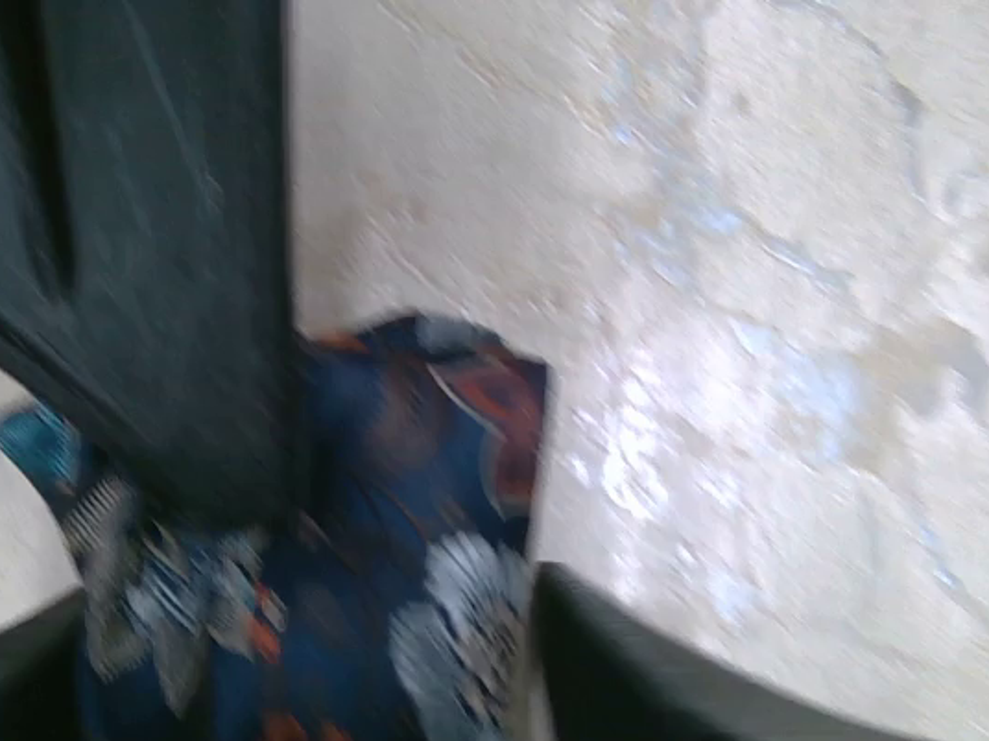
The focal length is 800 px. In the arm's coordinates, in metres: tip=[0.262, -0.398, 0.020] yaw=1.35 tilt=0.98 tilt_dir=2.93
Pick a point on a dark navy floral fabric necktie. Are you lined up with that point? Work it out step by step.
Dark navy floral fabric necktie: at (299, 655)
Spot straight below the gripper: (343, 576)
Gap right in the picture ~ -0.001 m
Gap up in the picture ~ -0.007 m
Picture right, in the arm's axes = (cos(yaw), sin(yaw)) = (cos(1.35), sin(1.35)) = (0.219, 0.976)
Picture up, in the arm's axes = (-sin(yaw), cos(yaw)) = (-0.976, 0.219)
Move = gap right * picture right + gap up * picture up = -0.001 * (0.219, 0.976) + (-0.007) * (-0.976, 0.219) = (0.007, -0.003) m
Goal = tip + move = (0.262, -0.398) + (0.007, -0.003) = (0.269, -0.401) m
Distance to move = sqrt(0.007**2 + (-0.003)**2) = 0.008 m
Lined up (within 0.02 m)? 0.008 < 0.02, so yes
